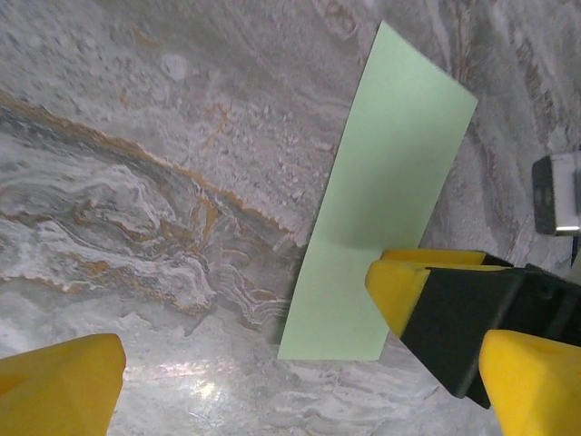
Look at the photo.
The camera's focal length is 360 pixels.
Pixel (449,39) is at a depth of 9.4 in.
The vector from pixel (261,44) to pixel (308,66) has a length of 1.1 in.
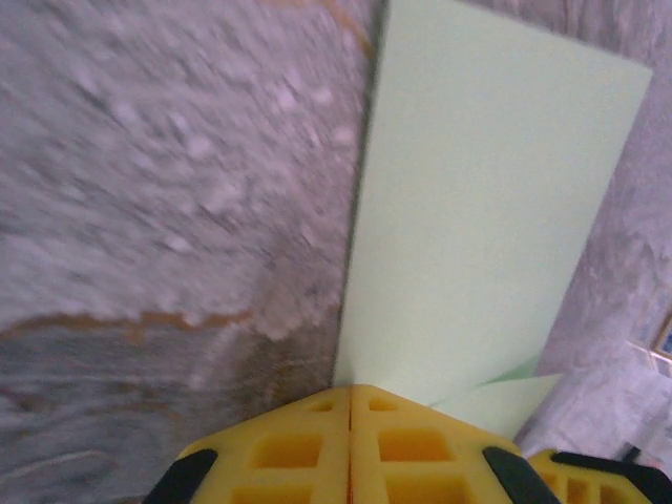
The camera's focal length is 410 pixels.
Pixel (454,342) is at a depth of 4.5 in.
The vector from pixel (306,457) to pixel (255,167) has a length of 2.0 in.
